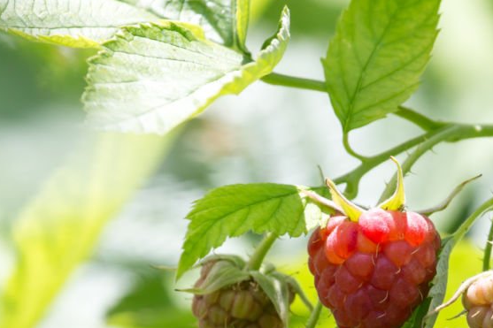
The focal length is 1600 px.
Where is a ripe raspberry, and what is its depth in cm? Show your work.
Location: (373, 269)
Opposite edges: (331, 310), (427, 217)
Apparent size = sqrt((427 - 331)^2 + (310 - 217)^2) = 134 px
True size ≈ 1.9 cm
Distance = focal length * true size / apparent size = 1600 * 1.9 / 134 = 22.7 cm
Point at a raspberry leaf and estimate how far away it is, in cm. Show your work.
Location: (168, 76)
Opposite edges: (83, 97), (286, 45)
Apparent size = sqrt((286 - 83)^2 + (97 - 45)^2) = 210 px
True size ≈ 2.8 cm
Distance = focal length * true size / apparent size = 1600 * 2.8 / 210 = 21.3 cm
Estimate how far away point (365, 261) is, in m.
0.219
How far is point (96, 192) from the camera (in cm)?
35.2
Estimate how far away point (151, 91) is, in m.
0.206
